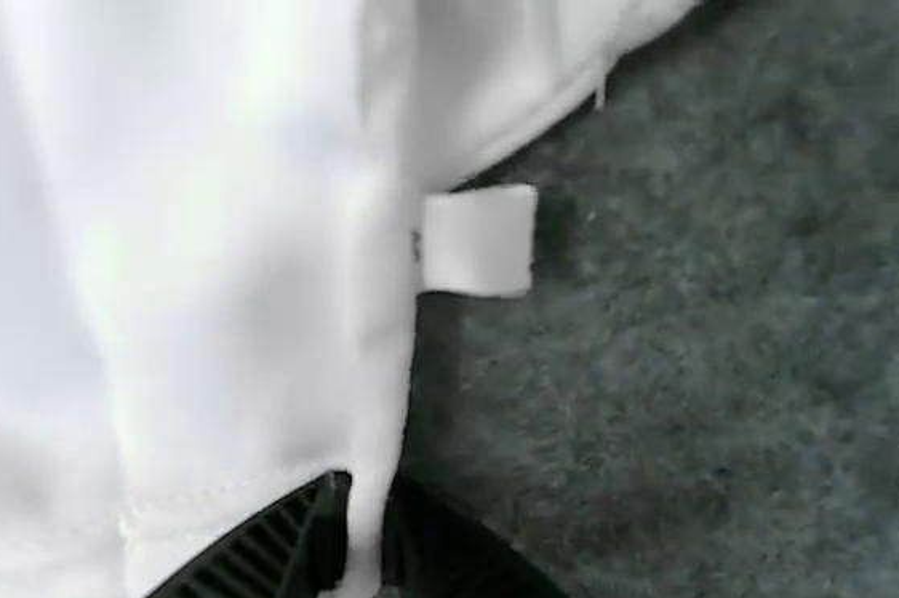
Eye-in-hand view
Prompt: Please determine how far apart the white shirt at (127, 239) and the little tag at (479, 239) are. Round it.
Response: 5 centimeters.

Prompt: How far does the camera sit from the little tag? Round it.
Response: 11 centimeters.

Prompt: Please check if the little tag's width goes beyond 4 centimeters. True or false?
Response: False.

